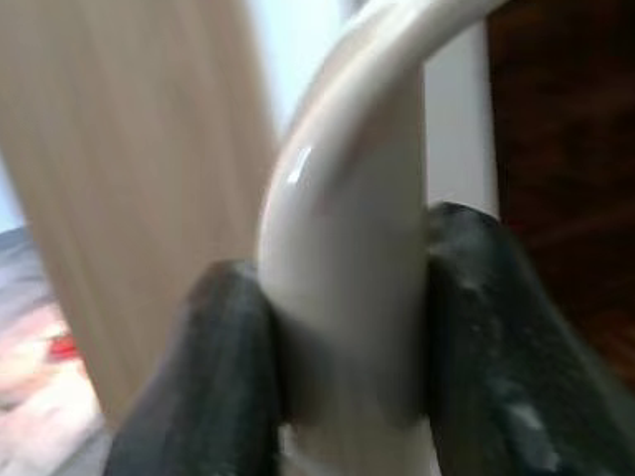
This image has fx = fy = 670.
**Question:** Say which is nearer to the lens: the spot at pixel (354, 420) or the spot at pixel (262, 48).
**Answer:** the spot at pixel (354, 420)

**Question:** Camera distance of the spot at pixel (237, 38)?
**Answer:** roughly 1049 millimetres

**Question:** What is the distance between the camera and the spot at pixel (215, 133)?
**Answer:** roughly 1090 millimetres

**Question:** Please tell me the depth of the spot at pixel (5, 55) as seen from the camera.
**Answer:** roughly 976 millimetres

